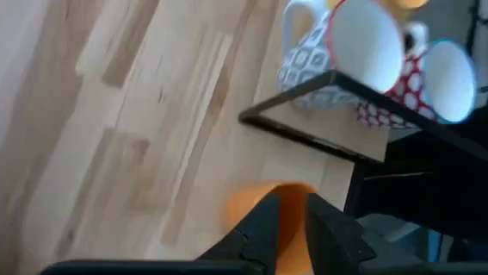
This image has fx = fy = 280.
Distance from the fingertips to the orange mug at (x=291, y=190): 16.1 centimeters.
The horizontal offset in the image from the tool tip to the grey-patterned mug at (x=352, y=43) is 5.6 centimeters right.
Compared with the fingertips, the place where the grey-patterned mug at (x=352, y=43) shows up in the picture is higher.
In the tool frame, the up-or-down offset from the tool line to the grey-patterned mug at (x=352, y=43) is 6.5 centimeters up.
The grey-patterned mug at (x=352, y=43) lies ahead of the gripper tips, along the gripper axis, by 14.4 centimeters.
